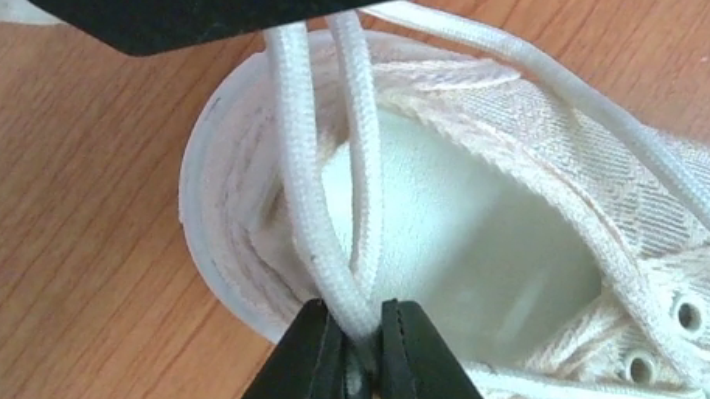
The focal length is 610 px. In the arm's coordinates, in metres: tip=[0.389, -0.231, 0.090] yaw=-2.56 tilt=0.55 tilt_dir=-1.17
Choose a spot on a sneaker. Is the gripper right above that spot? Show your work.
Sneaker: at (639, 289)
Going straight down, the gripper lands at: (363, 337)
Gap right in the image ≈ 0.052 m
Gap up in the image ≈ 0.004 m
Image right, in the arm's axes = (cos(yaw), sin(yaw)) = (cos(-2.56), sin(-2.56)) = (-0.836, -0.549)
Image up, in the arm's axes = (-sin(yaw), cos(yaw)) = (0.549, -0.836)
Move = gap right * image right + gap up * image up = 0.052 * (-0.836, -0.549) + 0.004 * (0.549, -0.836) = (-0.041, -0.032) m
Goal = tip + move = (0.389, -0.231) + (-0.041, -0.032) = (0.348, -0.263) m
Distance to move = sqrt((-0.041)^2 + (-0.032)^2) = 0.052 m
Lined up (within 0.02 m)? 0.052 >= 0.02, so no
